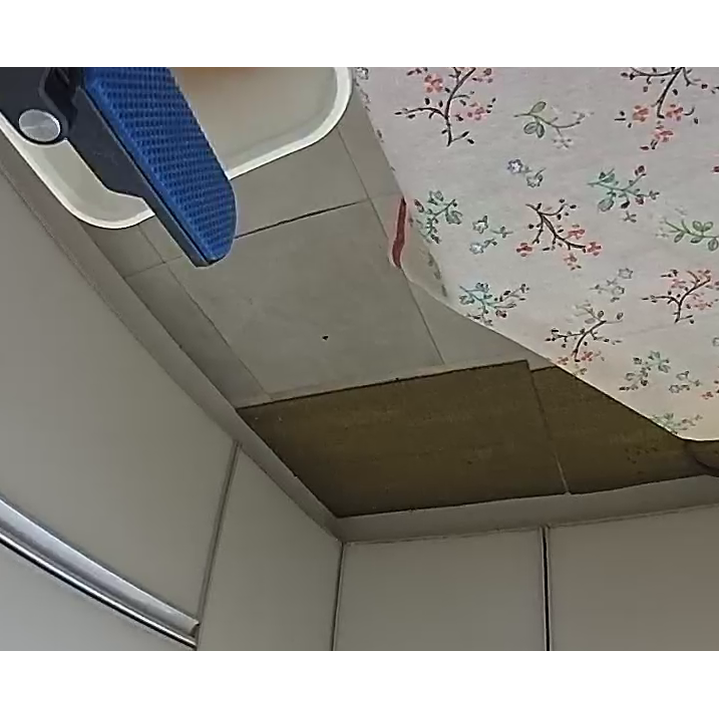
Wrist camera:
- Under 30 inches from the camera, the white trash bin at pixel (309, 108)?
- yes
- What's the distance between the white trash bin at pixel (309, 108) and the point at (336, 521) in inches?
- 40.6 inches
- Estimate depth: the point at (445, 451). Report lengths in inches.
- 41.1 inches
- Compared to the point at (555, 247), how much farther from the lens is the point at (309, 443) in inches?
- 27.6 inches
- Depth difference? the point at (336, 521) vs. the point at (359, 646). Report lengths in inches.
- 8.6 inches
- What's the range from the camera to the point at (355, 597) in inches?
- 43.4 inches
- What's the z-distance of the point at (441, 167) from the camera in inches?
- 13.5 inches
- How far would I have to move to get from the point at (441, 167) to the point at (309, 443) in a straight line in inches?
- 31.0 inches
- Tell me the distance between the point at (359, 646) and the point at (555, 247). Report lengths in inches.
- 35.1 inches
